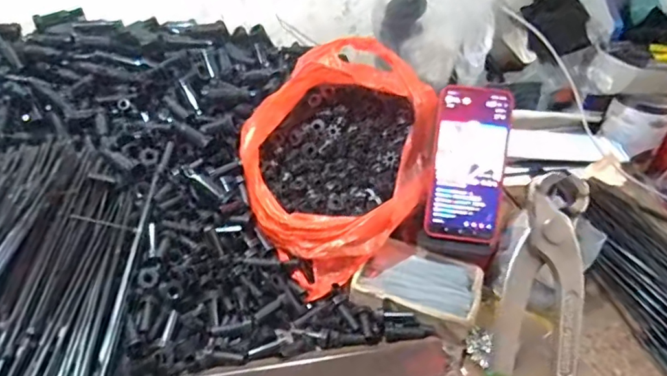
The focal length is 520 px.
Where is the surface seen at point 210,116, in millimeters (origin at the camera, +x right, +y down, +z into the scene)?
(-154, -90, 646)

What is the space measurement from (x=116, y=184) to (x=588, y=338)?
0.530m

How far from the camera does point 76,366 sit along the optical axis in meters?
0.431

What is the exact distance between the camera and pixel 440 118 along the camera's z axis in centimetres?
56.6

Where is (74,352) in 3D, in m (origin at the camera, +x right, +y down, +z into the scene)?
(-0.219, 0.139, 0.436)

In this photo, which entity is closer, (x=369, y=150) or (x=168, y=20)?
(x=369, y=150)

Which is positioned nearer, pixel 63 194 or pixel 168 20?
pixel 63 194

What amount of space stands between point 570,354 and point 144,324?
0.386m

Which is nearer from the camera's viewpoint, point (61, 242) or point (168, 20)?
point (61, 242)

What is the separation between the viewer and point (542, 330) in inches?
21.94

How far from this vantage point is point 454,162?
558 mm

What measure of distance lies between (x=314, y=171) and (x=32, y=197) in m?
0.296

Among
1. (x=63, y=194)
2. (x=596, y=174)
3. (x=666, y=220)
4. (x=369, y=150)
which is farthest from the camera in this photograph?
(x=596, y=174)

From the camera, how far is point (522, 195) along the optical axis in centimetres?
71.2

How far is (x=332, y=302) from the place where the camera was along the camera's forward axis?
53.2 cm

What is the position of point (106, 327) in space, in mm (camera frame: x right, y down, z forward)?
(-204, 125, 463)

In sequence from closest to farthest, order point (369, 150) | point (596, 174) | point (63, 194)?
1. point (63, 194)
2. point (369, 150)
3. point (596, 174)

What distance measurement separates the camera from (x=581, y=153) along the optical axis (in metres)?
0.789

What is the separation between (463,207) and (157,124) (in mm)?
366

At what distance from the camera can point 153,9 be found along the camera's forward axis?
2.545 ft

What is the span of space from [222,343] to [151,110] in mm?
350

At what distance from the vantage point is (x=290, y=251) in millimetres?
548

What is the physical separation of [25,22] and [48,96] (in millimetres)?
158
